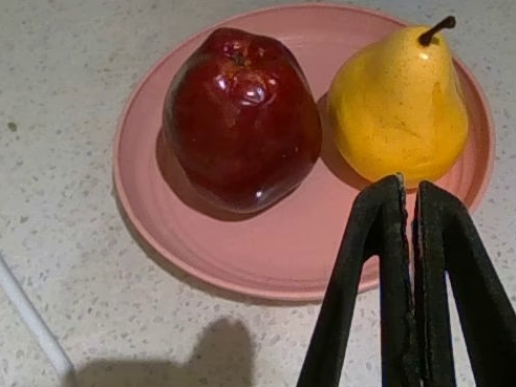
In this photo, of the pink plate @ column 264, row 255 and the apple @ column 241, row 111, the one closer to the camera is the apple.
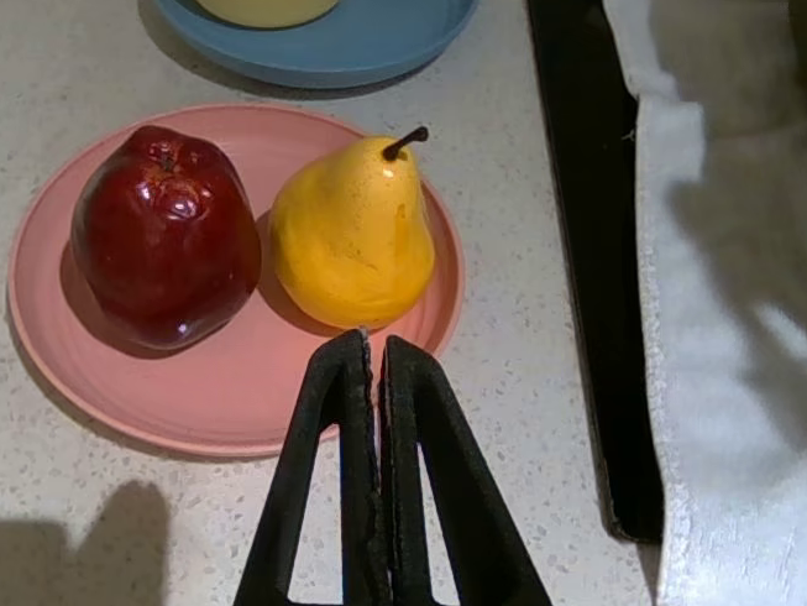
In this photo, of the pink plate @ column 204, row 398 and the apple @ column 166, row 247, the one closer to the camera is the apple.
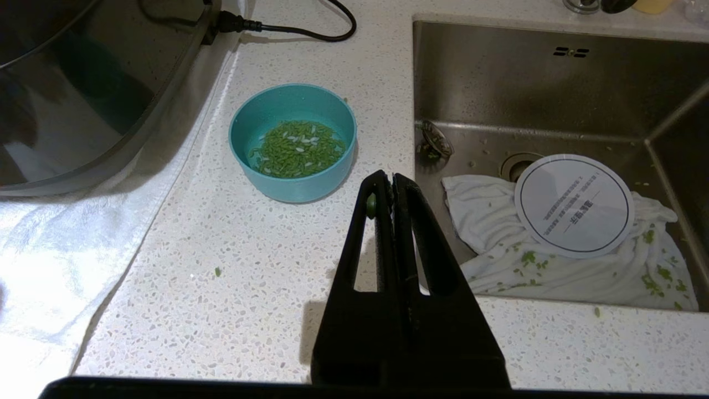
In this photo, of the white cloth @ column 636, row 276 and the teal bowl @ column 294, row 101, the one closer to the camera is the teal bowl.
